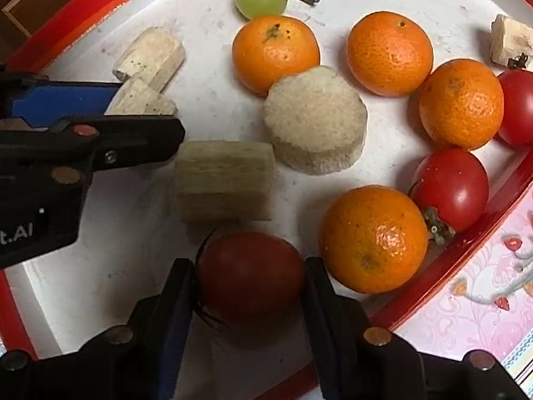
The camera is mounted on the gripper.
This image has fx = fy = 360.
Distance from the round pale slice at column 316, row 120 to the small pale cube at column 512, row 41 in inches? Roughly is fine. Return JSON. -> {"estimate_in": 4}
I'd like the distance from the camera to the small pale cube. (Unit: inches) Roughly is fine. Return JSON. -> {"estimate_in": 5}
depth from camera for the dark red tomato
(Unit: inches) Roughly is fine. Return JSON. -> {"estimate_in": 4}
